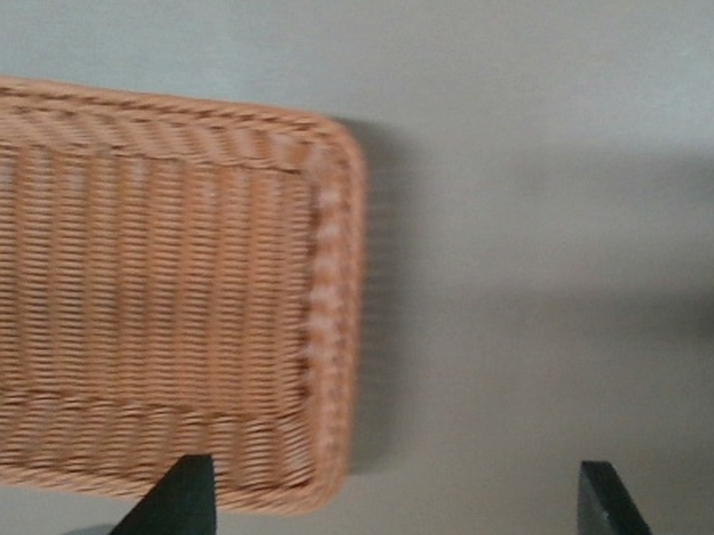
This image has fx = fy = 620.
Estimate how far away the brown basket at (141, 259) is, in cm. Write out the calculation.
Actual span ≈ 24.4 cm
Edges: (112, 494), (150, 94)
Apparent span = √((150 − 112)² + (494 − 94)²) = 402 px
Distance = focal length × actual span ÷ apparent span = 620 × 24.4 ÷ 402 = 37.6 cm
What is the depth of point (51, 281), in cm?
41.4
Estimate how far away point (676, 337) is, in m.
0.427
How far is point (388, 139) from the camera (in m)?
0.399
